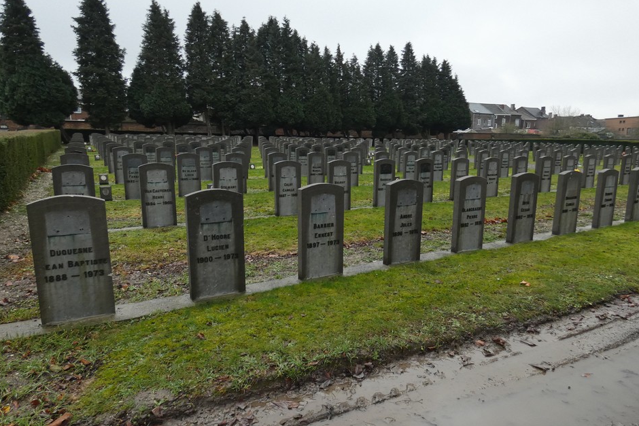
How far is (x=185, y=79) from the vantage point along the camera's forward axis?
45.1 meters

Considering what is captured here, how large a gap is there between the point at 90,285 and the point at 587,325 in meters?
6.16

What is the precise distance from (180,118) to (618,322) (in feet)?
148

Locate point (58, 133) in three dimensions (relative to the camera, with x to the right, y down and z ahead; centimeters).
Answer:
(-2194, -670, 3388)

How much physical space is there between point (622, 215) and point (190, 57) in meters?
44.5

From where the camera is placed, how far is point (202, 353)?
416 cm

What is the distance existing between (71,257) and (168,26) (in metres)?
47.0

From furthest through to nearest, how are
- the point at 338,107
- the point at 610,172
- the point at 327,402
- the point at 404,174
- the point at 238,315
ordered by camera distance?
1. the point at 338,107
2. the point at 404,174
3. the point at 610,172
4. the point at 238,315
5. the point at 327,402

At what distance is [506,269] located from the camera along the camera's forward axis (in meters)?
6.87

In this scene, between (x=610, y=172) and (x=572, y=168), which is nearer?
(x=610, y=172)

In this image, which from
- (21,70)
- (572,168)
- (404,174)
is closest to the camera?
(404,174)

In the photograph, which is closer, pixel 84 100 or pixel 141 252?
pixel 141 252

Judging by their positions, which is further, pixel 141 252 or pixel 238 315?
pixel 141 252

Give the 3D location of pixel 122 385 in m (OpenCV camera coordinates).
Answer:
(-1.77, 1.54, 3.63)

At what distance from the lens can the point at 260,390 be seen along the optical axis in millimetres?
3769

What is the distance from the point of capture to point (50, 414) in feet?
10.9

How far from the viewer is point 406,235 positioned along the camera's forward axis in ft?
23.2

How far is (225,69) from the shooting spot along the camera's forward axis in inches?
1753

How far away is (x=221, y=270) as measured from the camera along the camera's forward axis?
5529mm

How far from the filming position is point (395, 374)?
4.15 meters

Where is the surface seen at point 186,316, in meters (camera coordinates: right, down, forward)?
(-1.62, 1.27, 4.96)

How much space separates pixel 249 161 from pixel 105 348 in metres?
17.8

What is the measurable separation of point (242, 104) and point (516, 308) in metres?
41.9
